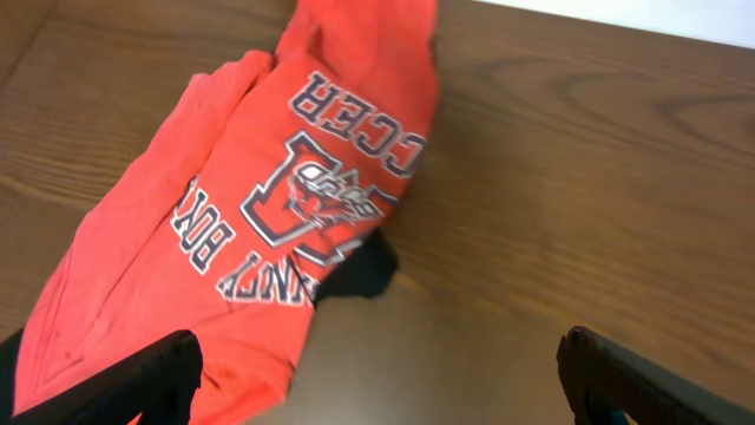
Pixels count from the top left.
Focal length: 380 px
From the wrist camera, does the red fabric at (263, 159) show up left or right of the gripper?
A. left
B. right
A.
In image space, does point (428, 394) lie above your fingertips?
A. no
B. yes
A.
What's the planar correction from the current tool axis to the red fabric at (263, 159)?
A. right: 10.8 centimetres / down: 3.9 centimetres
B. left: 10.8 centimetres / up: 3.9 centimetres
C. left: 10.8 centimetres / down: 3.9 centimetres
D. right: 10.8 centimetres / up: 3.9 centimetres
C.
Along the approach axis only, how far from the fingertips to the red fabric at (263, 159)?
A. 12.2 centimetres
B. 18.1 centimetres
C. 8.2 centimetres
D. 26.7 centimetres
D.
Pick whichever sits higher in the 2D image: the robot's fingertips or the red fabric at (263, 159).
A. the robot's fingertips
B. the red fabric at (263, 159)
B.
